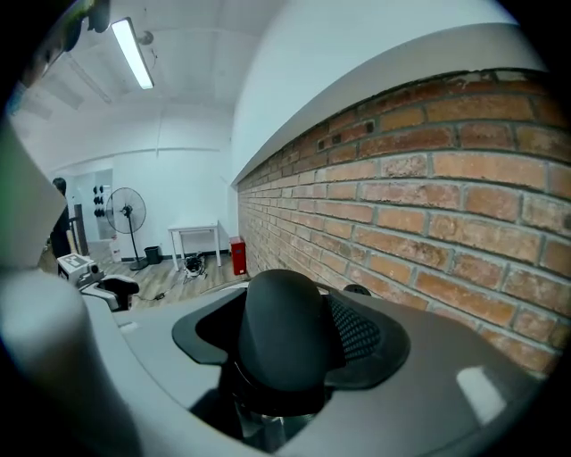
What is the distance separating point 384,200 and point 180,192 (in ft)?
9.52

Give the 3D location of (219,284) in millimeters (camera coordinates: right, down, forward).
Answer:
(-948, 836, 1715)

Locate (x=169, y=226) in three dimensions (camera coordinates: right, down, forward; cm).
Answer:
(-222.7, 0.8, 207.2)

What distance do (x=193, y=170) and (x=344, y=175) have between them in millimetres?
2739

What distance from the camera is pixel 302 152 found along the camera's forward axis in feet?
1.77

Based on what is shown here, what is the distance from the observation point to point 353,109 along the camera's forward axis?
0.29 metres

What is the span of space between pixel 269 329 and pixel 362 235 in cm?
34.1

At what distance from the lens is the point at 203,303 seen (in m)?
0.06

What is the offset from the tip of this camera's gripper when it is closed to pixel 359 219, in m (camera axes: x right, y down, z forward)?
(0.205, -0.071, 0.227)

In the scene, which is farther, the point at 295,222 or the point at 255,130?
the point at 255,130

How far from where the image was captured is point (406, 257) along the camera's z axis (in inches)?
8.95

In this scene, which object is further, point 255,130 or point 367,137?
point 255,130

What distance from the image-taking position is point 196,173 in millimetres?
2151

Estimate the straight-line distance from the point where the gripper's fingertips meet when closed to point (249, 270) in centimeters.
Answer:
188.2

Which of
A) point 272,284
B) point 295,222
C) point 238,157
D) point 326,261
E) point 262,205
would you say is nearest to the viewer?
point 272,284

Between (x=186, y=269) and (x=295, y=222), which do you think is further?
(x=186, y=269)

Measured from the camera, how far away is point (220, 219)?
8.205 ft

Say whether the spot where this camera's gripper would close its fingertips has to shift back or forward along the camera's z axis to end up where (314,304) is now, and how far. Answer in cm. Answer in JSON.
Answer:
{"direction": "back", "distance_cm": 2.7}

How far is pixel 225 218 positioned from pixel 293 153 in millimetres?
2301

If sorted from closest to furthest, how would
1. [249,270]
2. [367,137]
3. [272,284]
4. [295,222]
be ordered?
[272,284]
[367,137]
[295,222]
[249,270]

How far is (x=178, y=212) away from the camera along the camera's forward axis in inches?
83.69

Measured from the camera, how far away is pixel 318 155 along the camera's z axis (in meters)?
0.46

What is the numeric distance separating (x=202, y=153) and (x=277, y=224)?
2.42m

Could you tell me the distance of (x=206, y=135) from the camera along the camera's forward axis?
6.783ft

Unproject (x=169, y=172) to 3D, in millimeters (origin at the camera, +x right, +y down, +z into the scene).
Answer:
(-2168, -984, 1916)

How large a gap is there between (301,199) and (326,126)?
12.10 inches

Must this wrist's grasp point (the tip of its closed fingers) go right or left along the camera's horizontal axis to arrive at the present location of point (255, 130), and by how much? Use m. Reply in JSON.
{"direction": "left", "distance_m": 0.179}
